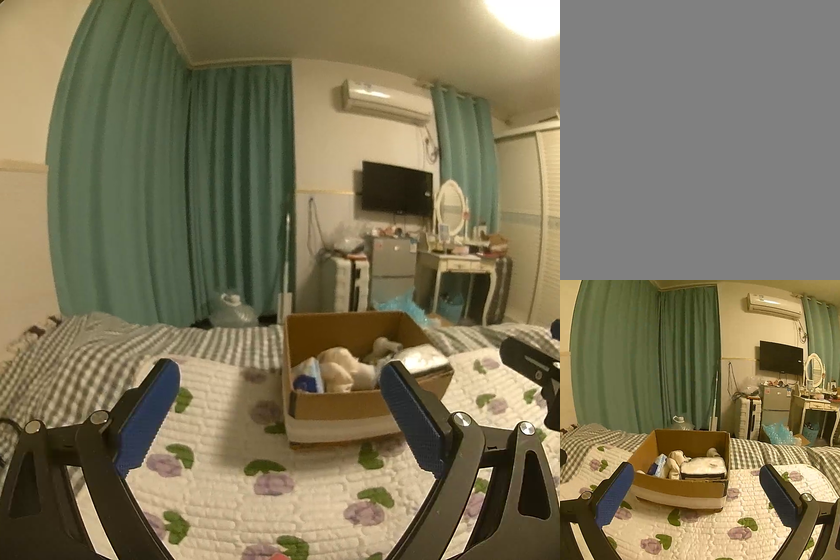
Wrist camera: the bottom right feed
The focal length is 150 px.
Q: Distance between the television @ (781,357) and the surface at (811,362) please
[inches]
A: 21.9 in.
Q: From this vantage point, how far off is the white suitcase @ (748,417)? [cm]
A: 173.5 cm.
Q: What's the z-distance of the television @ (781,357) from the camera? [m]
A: 1.767 m.
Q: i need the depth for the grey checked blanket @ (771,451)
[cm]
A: 49.3 cm.
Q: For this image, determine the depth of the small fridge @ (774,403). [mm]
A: 1663 mm.
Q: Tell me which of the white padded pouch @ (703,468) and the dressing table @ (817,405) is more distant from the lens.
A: The dressing table.
